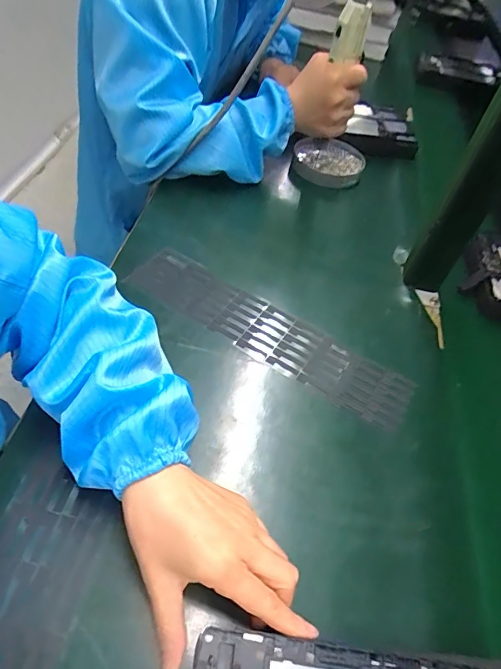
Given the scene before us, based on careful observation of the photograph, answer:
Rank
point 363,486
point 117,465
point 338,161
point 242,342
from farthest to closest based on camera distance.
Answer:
point 338,161, point 242,342, point 363,486, point 117,465

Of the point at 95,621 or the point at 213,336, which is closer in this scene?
the point at 95,621

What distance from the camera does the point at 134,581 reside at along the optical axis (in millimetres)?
297

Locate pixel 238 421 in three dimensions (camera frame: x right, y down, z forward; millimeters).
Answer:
(-11, 81, 387)

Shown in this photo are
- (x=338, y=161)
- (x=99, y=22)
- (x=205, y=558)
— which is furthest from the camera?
(x=338, y=161)

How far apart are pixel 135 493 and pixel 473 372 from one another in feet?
1.282

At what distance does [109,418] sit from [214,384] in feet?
0.393

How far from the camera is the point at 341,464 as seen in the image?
1.224ft

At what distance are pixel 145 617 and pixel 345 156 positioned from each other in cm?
69.4

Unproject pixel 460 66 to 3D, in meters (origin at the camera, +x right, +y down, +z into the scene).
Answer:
(0.513, -0.652, 1.095)

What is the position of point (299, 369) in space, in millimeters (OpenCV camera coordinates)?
(50, 37, 432)

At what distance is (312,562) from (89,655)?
0.547ft

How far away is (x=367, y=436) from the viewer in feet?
1.300

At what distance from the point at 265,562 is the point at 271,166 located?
0.590 meters

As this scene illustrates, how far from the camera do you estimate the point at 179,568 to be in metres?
0.257

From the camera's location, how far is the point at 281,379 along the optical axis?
0.422 m

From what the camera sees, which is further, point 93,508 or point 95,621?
point 93,508

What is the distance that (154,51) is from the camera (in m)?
0.549

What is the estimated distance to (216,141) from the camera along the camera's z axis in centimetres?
59.1

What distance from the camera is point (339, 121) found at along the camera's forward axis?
61.7 centimetres

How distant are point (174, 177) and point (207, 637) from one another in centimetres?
57.5

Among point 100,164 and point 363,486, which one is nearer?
point 363,486

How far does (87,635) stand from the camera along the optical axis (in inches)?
10.67
